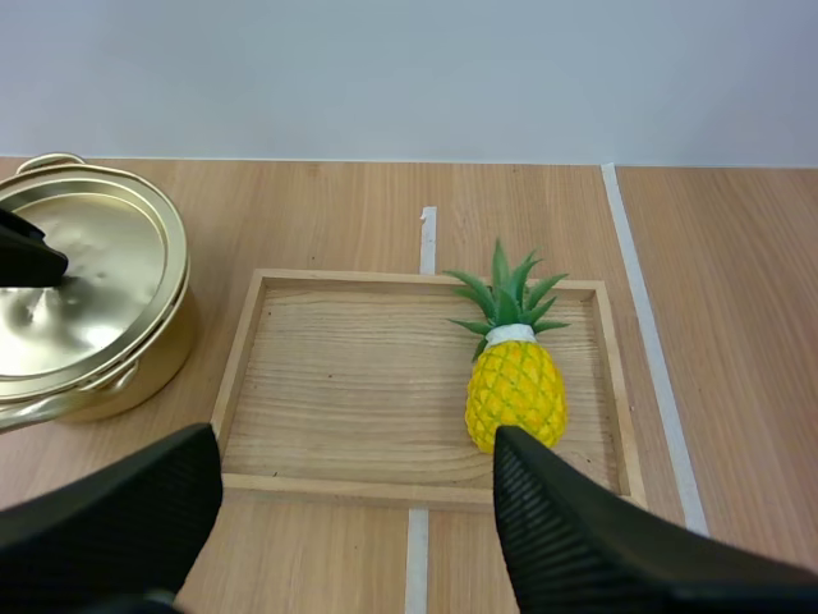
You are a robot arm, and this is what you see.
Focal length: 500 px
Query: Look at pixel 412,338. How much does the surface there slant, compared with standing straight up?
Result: 89 deg
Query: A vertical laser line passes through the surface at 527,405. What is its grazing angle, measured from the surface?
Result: 77 deg
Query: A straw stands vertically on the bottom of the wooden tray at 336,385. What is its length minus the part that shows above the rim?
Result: 1.5 cm
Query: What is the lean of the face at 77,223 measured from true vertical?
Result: 89 deg
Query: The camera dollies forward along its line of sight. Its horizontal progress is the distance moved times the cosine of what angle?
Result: 57 deg
